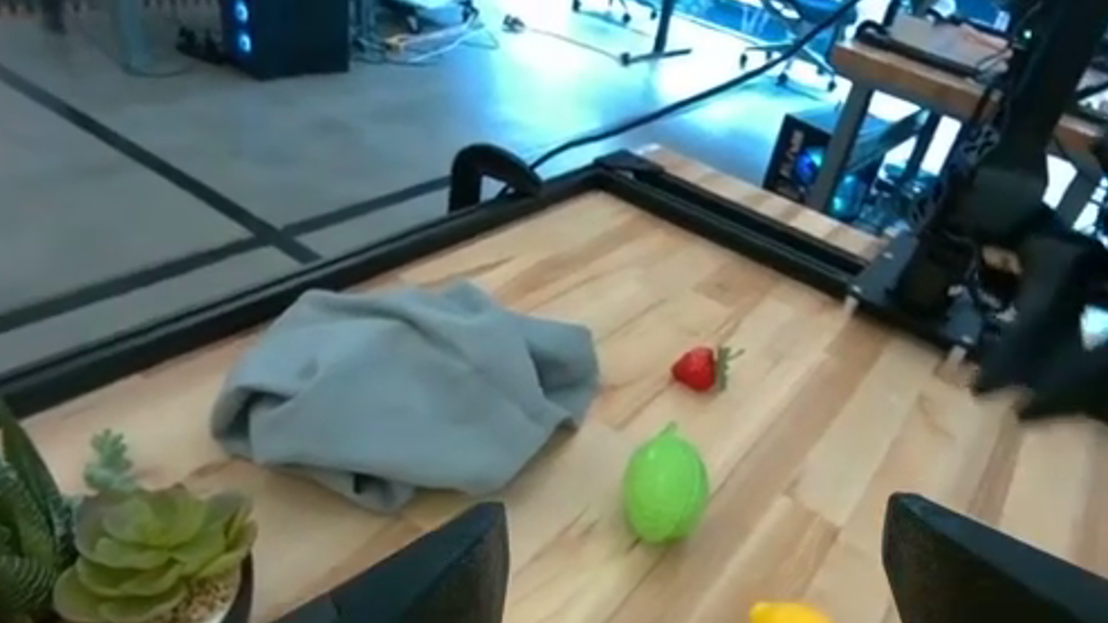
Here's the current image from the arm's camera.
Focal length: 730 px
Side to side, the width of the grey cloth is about 18.3 cm.
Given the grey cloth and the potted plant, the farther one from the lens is the grey cloth.
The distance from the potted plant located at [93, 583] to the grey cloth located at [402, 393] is 17.9 cm.
